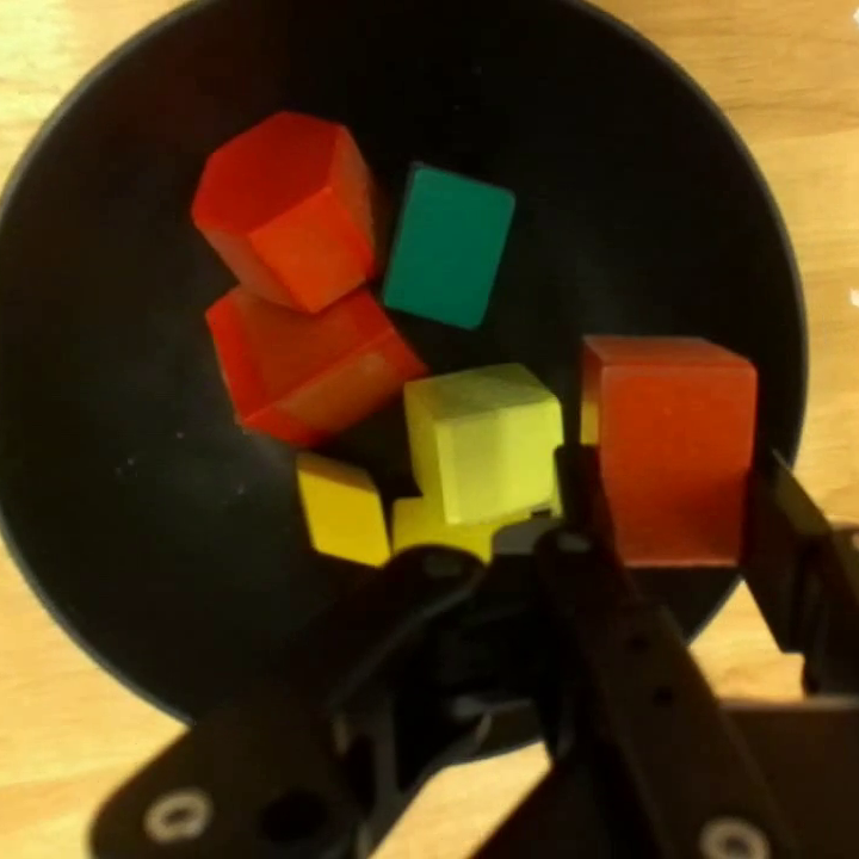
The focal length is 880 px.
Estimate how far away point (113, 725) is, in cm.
25.6
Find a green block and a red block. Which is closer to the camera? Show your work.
Green block: pixel (451, 245), depth ≈ 20.1 cm
Red block: pixel (677, 455), depth ≈ 15.6 cm
Depths: 15.6 < 20.1
Closer to the camera: red block
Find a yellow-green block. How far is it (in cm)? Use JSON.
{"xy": [490, 461], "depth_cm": 21.0}
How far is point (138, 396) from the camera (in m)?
0.203
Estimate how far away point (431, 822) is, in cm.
28.5
